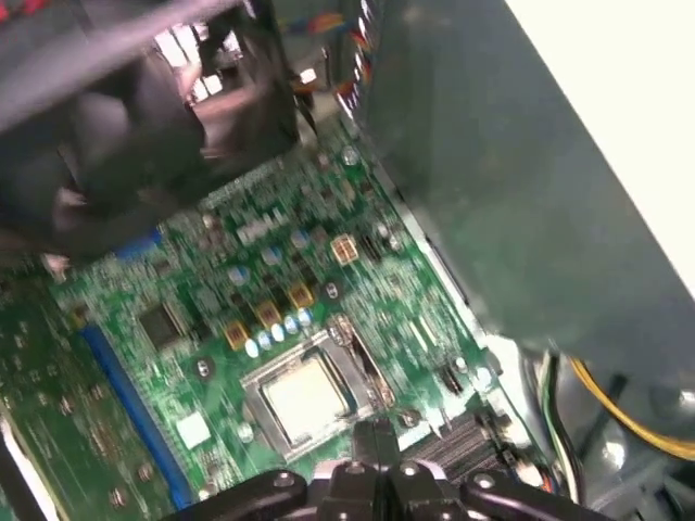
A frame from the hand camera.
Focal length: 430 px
1. Which one is farther, camera-wise: the point at column 272, row 54 or the motherboard @ column 273, row 294?
motherboard @ column 273, row 294
2. Let me know the depth of the point at column 674, row 237. (in inches) Round it.
3
3. Quick check: how far is the point at column 507, row 224 from the motherboard @ column 273, row 294 in inches? Round it.
5
4. whether the point at column 57, row 192 is farther from the viewer than the point at column 116, row 488
Write 1 for yes and 0 for no.
0
5. Where along the depth axis is the point at column 297, row 445, counting from the camera in inches? Round it.
8
6. Tell me how far into the scene the point at column 507, row 224 sits, measured from the camera. (in inches) Round it.
5
7. Tell me the distance from the viewpoint to the point at column 649, row 398. (in inches) Round it.
9
